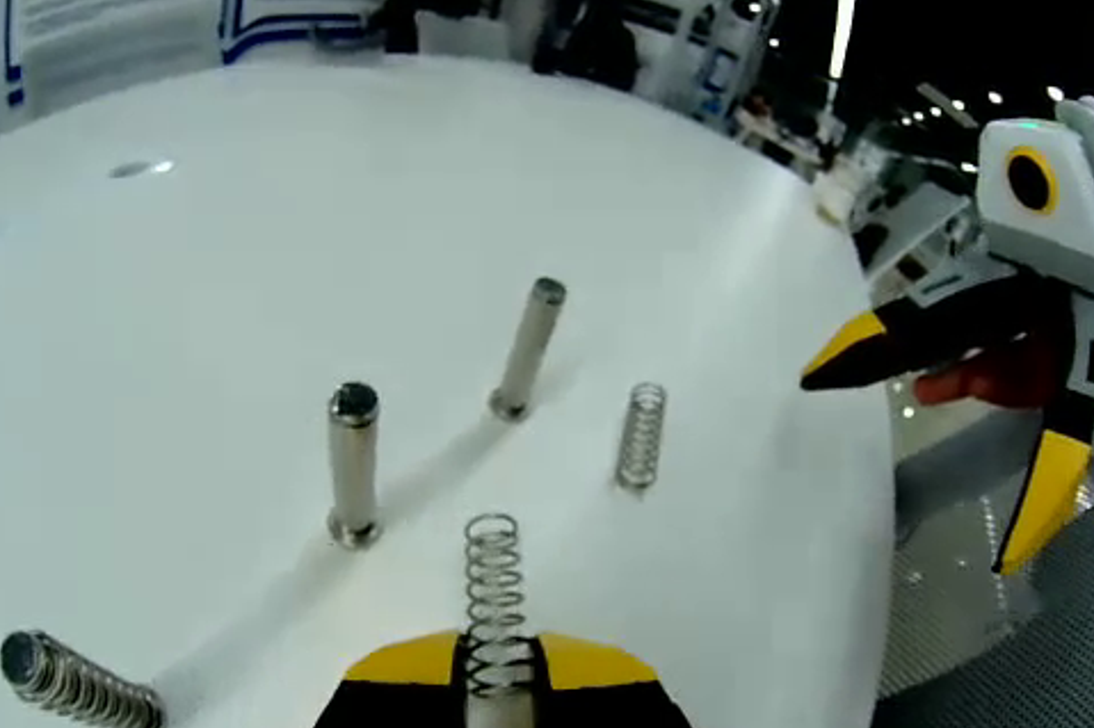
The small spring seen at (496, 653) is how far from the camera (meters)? 0.114m
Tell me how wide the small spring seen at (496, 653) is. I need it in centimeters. 1.6cm
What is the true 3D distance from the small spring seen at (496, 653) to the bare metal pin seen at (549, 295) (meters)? 0.108m
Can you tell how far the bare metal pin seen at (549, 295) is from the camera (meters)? 0.152m
